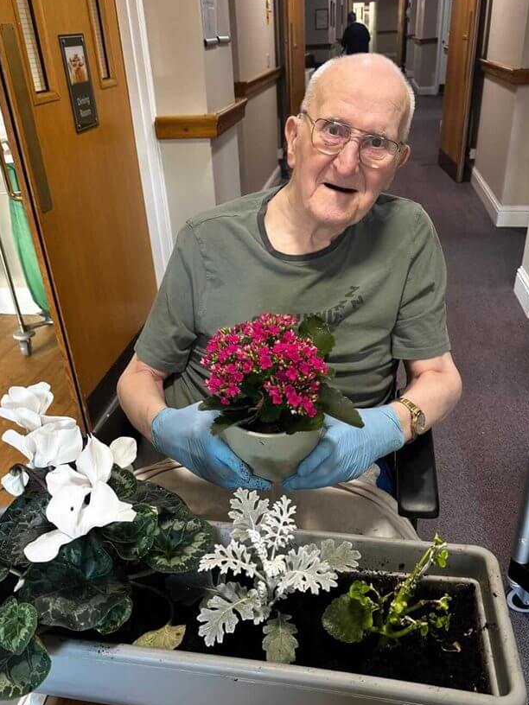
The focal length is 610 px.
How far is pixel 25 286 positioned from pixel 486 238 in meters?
3.02

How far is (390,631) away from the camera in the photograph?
1.91 feet

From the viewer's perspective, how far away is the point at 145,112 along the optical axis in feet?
8.93

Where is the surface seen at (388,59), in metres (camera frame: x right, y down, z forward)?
(0.21, -0.51, 1.08)

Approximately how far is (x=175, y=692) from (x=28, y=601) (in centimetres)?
17

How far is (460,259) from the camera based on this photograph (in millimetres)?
3898

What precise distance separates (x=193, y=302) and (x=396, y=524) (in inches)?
21.3

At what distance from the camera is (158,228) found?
2.95 metres

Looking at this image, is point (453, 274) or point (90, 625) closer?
point (90, 625)

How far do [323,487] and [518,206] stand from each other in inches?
157

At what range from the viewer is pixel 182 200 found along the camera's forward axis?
2.89m

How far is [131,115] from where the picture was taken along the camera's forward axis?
8.84 feet

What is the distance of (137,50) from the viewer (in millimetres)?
2625

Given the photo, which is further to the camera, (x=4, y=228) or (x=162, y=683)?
(x=4, y=228)

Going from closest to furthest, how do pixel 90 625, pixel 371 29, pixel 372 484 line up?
pixel 90 625 < pixel 372 484 < pixel 371 29

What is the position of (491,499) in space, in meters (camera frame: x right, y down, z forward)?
(0.73, 0.47, 1.93)

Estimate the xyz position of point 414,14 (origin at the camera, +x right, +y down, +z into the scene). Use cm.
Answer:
(337, -761, 1406)

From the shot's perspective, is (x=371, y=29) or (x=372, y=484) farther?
(x=371, y=29)

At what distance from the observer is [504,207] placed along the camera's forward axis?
4.40 meters

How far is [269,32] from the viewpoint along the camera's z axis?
5417 mm

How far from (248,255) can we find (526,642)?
3.82 ft

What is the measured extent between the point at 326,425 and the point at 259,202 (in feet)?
1.90

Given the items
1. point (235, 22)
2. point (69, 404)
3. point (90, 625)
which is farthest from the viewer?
point (235, 22)
